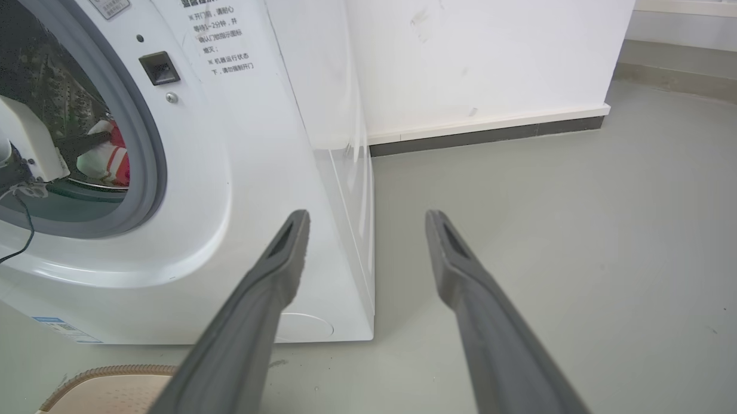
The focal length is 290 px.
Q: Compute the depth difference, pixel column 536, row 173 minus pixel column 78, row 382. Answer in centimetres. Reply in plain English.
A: The depth of pixel column 536, row 173 exceeds that of pixel column 78, row 382 by 38.4 cm.
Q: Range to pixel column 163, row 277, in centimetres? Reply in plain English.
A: The depth of pixel column 163, row 277 is 37.7 cm.
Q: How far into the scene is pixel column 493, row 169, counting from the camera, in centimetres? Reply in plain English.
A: The distance between the lens and pixel column 493, row 169 is 80.4 cm.
